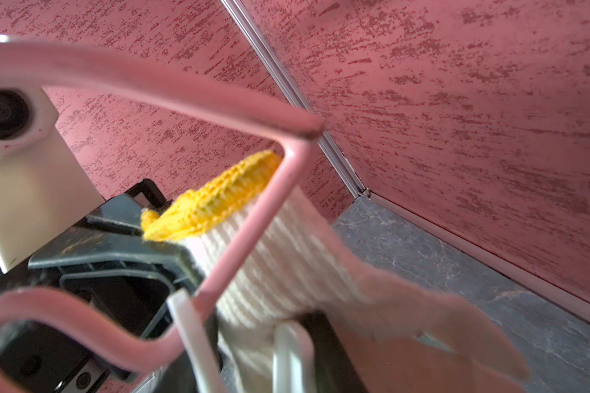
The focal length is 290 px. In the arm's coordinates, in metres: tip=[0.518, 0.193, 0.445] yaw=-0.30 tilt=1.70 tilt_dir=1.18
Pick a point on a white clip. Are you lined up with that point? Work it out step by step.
White clip: at (292, 364)
Going straight down, the gripper lands at: (262, 317)
Offset right in the picture ≈ 0.013 m
Offset up in the picture ≈ -0.024 m
Picture right, in the arm's axes = (cos(yaw), sin(yaw)) = (cos(-0.30), sin(-0.30)) = (0.955, -0.296)
Picture up, in the arm's axes = (-sin(yaw), cos(yaw)) = (0.296, 0.955)
Move = offset right × picture right + offset up × picture up = 0.013 × (0.955, -0.296) + (-0.024) × (0.296, 0.955) = (0.005, -0.027) m
New position = tip + move = (0.518, 0.193) + (0.005, -0.027) = (0.523, 0.166) m
Distance to move = √(0.005² + (-0.027)²) = 0.027 m
Lined up (within 0.02 m)? 0.027 ≥ 0.02, so no
